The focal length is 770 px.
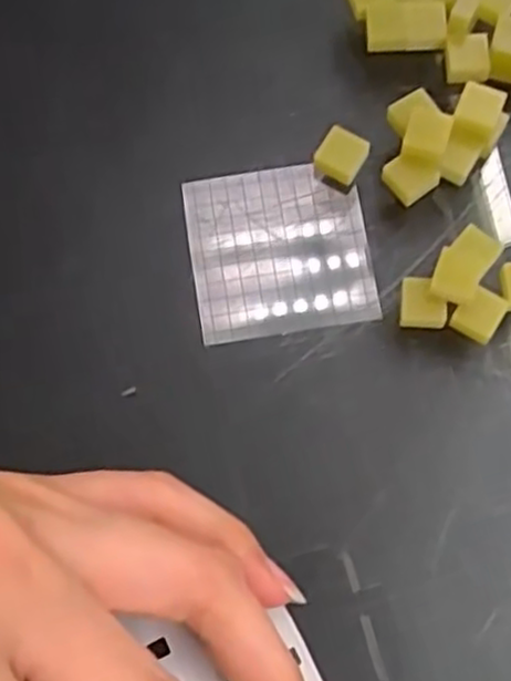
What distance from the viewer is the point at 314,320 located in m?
2.601

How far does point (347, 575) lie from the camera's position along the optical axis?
34.5cm

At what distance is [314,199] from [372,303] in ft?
1.306

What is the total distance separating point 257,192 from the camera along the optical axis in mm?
2643

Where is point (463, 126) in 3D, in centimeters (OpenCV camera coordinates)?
(5.1, -5.1, 19.0)

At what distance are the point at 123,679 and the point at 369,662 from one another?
0.247 meters

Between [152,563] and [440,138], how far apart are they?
0.390 feet

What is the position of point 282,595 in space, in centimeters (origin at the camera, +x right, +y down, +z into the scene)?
(0.6, 5.3, 15.5)

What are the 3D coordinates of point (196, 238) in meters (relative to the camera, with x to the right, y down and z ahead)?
(-0.203, -0.351, 2.768)

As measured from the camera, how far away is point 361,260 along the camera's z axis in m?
2.607

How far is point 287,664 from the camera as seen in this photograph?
0.476ft

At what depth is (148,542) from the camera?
14.5 cm

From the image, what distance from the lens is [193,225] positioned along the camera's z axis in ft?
8.918

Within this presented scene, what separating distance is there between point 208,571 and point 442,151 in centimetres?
11.4

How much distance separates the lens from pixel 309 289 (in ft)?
8.666

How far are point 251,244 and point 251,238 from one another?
0.019m

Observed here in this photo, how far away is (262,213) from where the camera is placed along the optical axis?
270.3cm

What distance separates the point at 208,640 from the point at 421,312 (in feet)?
0.285
